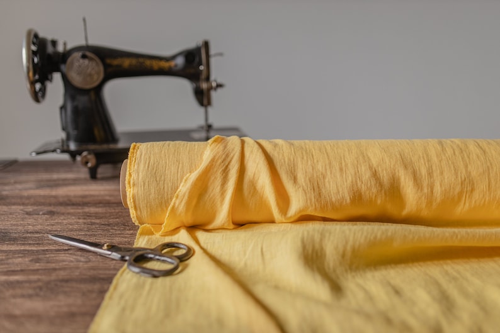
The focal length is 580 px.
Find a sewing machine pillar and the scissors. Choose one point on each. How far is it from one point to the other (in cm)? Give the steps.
Sewing machine pillar: at (86, 118), depth ~ 107.1 cm
Scissors: at (134, 253), depth ~ 68.9 cm
Difference in the image plane ~ 25.2 cm
Depth difference = 107.1 - 68.9 = 38.2 cm
Distance = sqrt(difference in the image plane**2 + depth difference**2) = sqrt(25.2**2 + 38.2**2) = 45.8 cm
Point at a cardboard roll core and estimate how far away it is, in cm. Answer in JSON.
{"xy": [123, 184], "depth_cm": 76.4}
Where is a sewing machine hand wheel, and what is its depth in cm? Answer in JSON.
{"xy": [36, 64], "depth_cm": 100.7}
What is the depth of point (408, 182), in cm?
74.6
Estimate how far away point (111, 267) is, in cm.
68.3
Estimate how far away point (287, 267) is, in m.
0.658
